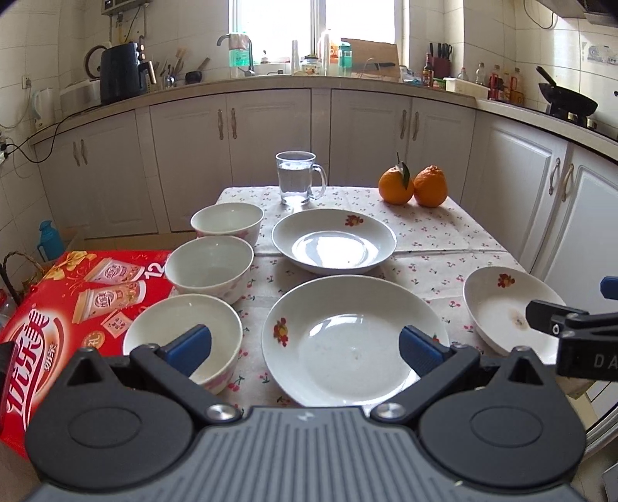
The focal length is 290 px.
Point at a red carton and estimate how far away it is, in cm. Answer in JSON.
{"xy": [87, 302], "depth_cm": 36.0}
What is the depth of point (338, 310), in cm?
32.1
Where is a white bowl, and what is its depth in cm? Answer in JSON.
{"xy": [170, 317], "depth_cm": 26.3}
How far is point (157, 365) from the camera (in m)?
0.077
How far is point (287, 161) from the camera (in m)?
0.528
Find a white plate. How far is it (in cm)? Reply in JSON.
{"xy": [325, 241], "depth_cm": 46.2}
